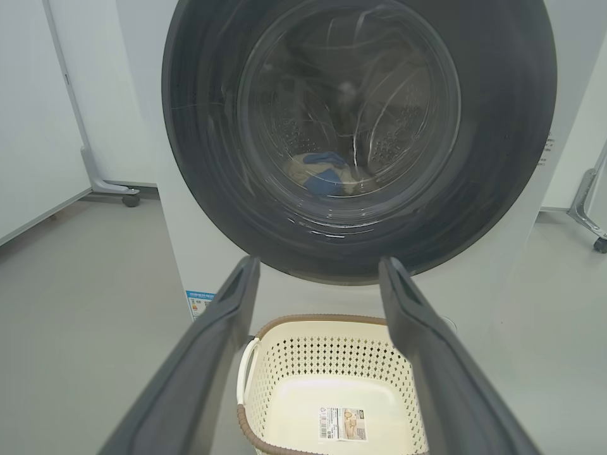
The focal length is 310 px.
Operator: Give me the direct distance from pixel (188, 111) to pixel (312, 382). Report lengths in centimeters.
Robot: 51.6 centimeters
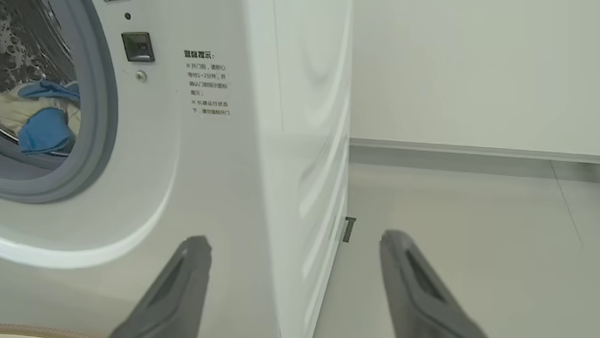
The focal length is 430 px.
Operator: Give me the direct distance from pixel (389, 171) to pixel (396, 84). Report lengths in centimeters.
Robot: 21.0 centimeters
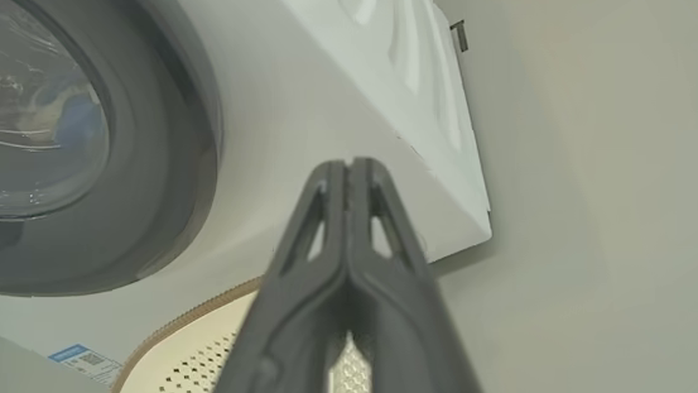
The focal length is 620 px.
Operator: Give me the direct distance from pixel (349, 118) to pixel (561, 57). Report lengths in centimeters.
Robot: 38.8 centimeters
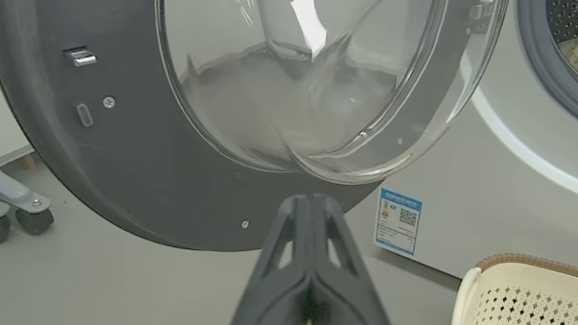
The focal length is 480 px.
Operator: Give me the direct distance from pixel (83, 58) to pixel (189, 187). Report lengths in centimeters.
Robot: 12.7 centimeters
